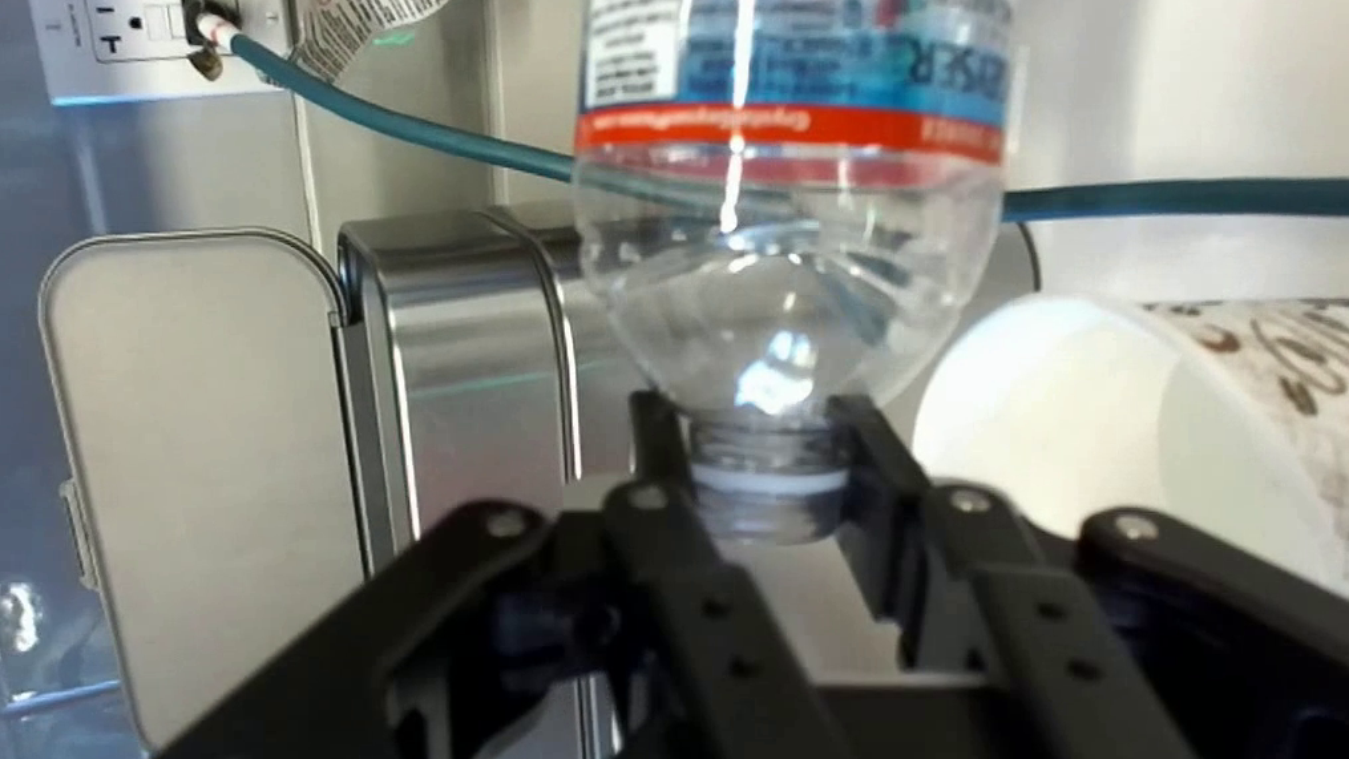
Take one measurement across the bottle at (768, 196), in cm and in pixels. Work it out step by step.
Physical span ≈ 6.4 cm
Opposite edges: (576, 182), (1000, 213)
Span in the image = √((1000 - 576)² + (213 - 182)²) = 425 px
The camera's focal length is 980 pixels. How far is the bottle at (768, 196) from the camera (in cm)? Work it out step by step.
Depth = focal length · physical span / span in the image = 980 · 6.4 / 425 = 14.8 cm
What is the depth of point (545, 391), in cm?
26.9
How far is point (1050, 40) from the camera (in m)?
0.298
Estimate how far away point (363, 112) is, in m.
0.322
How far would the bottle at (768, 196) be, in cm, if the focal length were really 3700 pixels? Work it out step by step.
Depth = focal length · physical span / span in the image = 3700 · 6.4 / 425 = 55.7 cm
